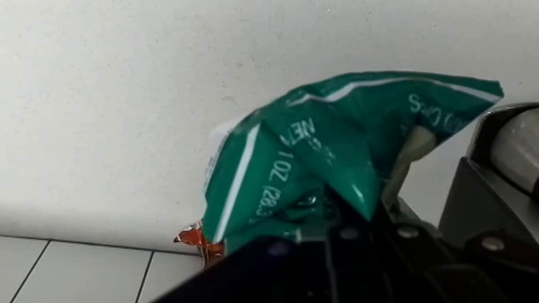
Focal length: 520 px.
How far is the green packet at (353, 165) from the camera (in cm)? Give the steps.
Actual span ≈ 4.1 cm
Opposite edges: (324, 80), (371, 216)
Span in pixels = √((371 - 324)² + (216 - 80)²) = 144 px
Depth = focal length · actual span / span in pixels = 520 · 4.1 / 144 = 14.8 cm
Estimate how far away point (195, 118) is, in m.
0.85
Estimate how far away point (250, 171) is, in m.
0.14
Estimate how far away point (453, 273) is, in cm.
10.4
